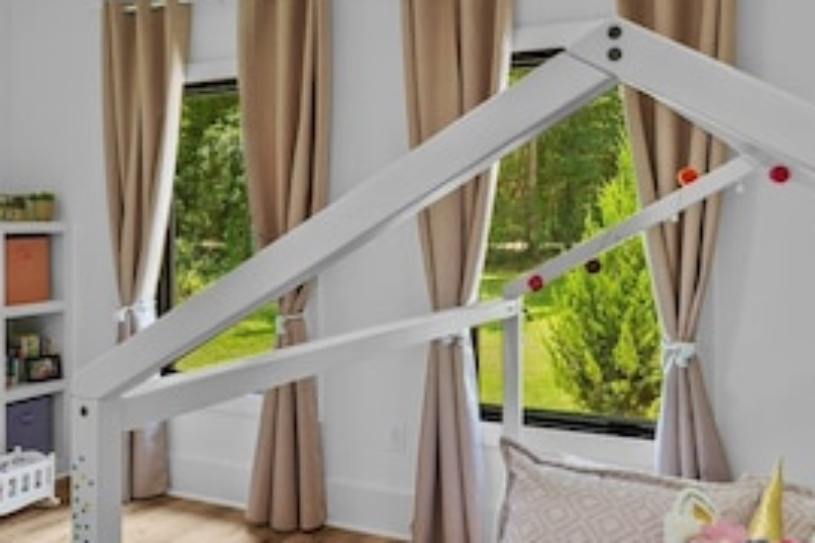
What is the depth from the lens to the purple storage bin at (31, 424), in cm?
459.2
